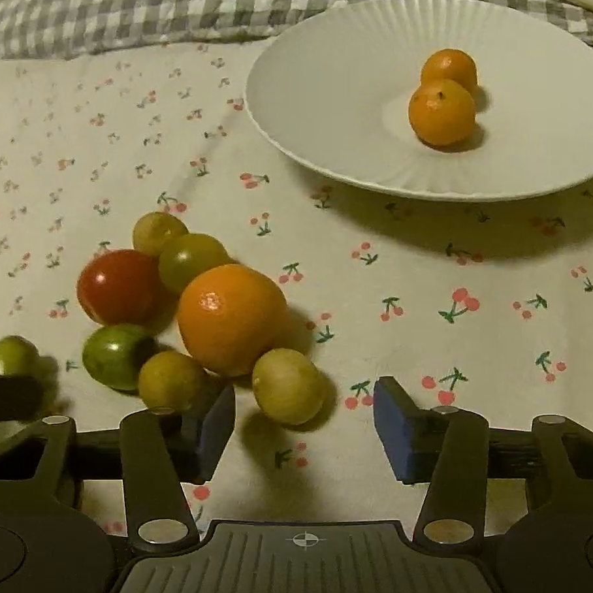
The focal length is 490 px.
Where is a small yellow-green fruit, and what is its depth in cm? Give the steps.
Pixel: (288, 386)
Edge pixels: (258, 359), (316, 417)
Apparent span = sqrt((316 - 258)**2 + (417 - 359)**2) = 82 px
Physical span ~ 2.9 cm
Depth = focal length * physical span / apparent span = 490 * 2.9 / 82 = 17.3 cm
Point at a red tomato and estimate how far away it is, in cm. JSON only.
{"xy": [118, 286], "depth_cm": 19.4}
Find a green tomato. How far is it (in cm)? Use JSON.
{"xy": [117, 354], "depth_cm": 17.8}
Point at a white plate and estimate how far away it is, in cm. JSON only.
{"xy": [319, 108], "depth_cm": 26.3}
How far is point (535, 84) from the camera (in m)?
0.258
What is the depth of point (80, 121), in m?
0.338
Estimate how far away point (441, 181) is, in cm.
21.0
